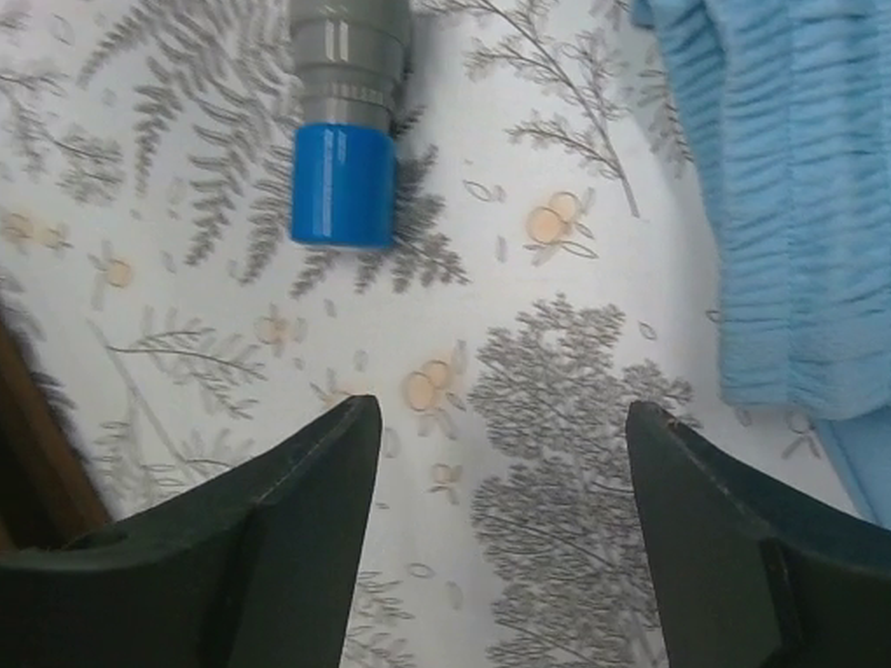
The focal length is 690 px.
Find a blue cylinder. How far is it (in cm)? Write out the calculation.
Pixel: (341, 203)
Edges: (341, 245), (345, 124)
Apparent size = √((345 − 341)² + (245 − 124)²) = 121 px
Real size ≈ 3.1 cm
Depth = focal length × real size ÷ apparent size = 690 × 3.1 ÷ 121 = 17.7 cm
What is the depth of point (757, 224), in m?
0.144
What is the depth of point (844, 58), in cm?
13.8
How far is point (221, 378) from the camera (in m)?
0.213
